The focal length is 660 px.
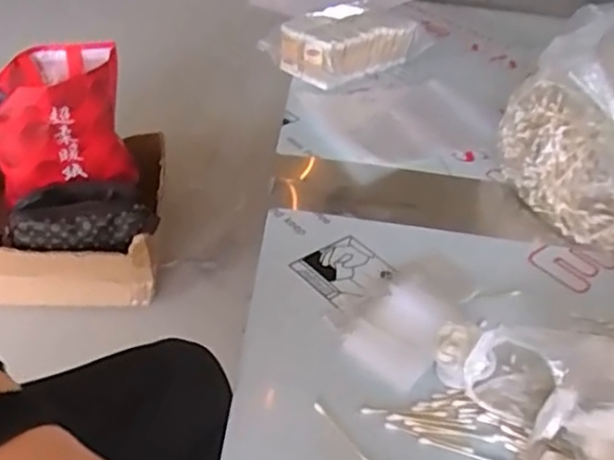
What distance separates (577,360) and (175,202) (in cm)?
113.1

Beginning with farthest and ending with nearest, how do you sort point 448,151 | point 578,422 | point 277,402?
1. point 448,151
2. point 277,402
3. point 578,422

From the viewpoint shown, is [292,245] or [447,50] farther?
[447,50]

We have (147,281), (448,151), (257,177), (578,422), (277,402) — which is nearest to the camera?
(578,422)

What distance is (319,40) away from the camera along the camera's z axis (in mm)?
958

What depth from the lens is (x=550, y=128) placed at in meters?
0.779

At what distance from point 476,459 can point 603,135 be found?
1.349 ft

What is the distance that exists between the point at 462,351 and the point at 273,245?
238 millimetres

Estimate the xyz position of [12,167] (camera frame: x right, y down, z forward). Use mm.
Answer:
(-507, -108, 1102)

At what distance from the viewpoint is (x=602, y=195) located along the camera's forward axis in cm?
74.7

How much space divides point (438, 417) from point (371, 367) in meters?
0.069

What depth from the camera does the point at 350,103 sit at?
96.1 cm

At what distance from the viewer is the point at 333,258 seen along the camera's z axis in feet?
2.264

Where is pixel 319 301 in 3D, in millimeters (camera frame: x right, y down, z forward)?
(12, 69, 640)

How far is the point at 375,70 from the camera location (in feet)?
3.450

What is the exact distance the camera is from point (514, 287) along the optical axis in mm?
687

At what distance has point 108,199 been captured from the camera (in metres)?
1.156

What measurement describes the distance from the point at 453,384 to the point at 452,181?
1.116ft

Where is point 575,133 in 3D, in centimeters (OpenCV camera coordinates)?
(30.8, -11.1, 76.8)

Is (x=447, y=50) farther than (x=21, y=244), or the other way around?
(x=447, y=50)

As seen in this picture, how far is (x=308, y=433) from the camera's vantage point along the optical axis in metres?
0.525

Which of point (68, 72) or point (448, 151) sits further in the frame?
point (68, 72)

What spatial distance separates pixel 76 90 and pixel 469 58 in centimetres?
69.7
